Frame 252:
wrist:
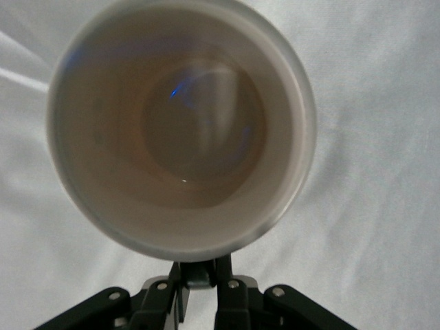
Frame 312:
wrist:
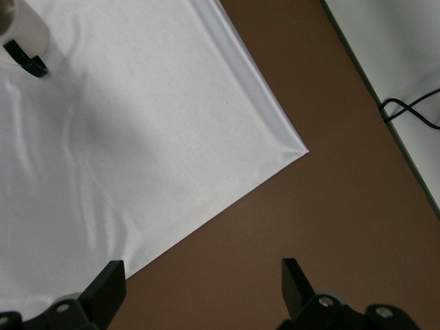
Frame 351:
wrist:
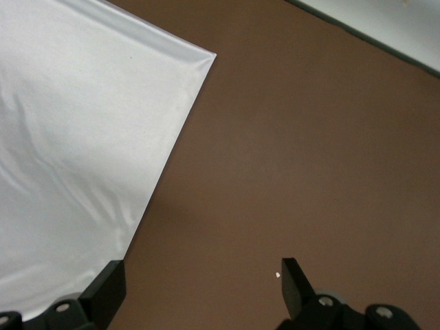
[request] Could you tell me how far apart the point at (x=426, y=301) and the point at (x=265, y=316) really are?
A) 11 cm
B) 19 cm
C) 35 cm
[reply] C) 35 cm
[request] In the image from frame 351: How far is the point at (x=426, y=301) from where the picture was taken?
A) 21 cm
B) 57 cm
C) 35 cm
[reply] B) 57 cm
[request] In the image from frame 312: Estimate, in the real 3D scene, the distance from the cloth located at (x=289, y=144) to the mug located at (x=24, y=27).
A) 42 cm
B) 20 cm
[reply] A) 42 cm
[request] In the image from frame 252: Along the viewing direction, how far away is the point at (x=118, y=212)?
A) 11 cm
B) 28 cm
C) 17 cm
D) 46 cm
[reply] A) 11 cm
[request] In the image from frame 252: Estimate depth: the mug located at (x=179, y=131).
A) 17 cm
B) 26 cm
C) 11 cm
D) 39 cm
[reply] A) 17 cm
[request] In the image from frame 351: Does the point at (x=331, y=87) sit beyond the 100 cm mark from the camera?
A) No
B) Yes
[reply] A) No
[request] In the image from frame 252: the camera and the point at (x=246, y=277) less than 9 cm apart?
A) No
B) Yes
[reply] A) No
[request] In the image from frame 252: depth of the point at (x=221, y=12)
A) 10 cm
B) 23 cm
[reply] A) 10 cm
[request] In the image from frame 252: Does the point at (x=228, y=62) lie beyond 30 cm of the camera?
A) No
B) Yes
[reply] A) No
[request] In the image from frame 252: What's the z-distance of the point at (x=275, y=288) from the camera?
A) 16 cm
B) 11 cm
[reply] B) 11 cm
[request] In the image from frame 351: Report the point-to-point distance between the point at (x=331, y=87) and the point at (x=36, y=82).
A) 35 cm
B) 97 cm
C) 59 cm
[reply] C) 59 cm
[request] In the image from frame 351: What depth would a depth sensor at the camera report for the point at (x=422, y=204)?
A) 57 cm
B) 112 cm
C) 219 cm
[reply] A) 57 cm
